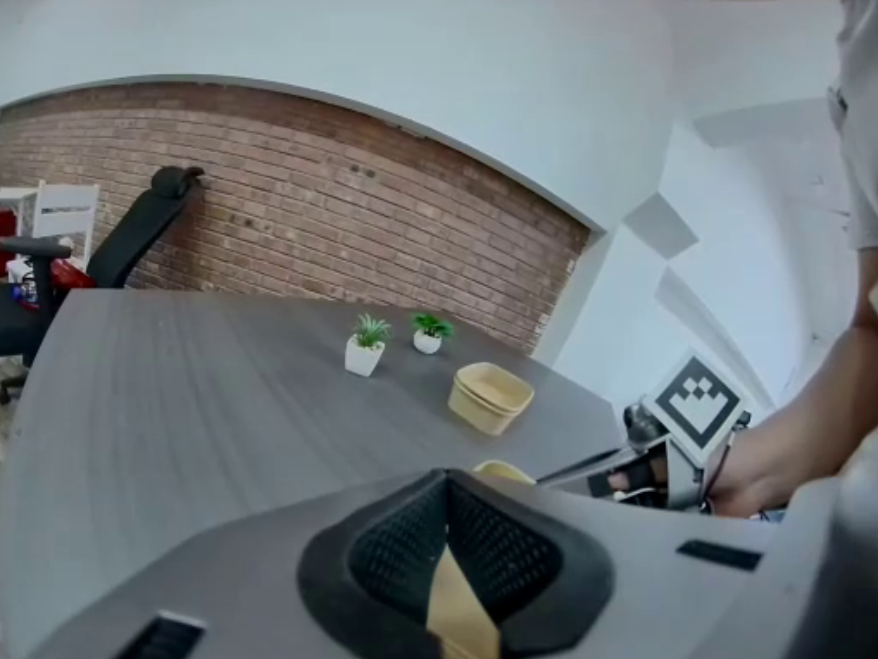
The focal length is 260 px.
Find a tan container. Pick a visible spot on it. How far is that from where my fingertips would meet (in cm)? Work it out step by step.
Where the fingertips would meet: pixel (458, 457), depth ≈ 11.0 cm
Tan container: pixel (495, 387), depth ≈ 51.7 cm
Ahead = object depth - fingertip depth = 51.7 - 11.0 = 40.7 cm
Right of the fingertips ≈ 10.6 cm
Down from the fingertips ≈ 4.7 cm
Total distance = sqrt(ahead^2 + right^2 + down^2) = sqrt(40.7^2 + 10.6^2 + 4.7^2) = 42.3 cm
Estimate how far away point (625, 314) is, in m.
1.149
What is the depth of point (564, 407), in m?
0.612
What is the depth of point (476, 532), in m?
0.081
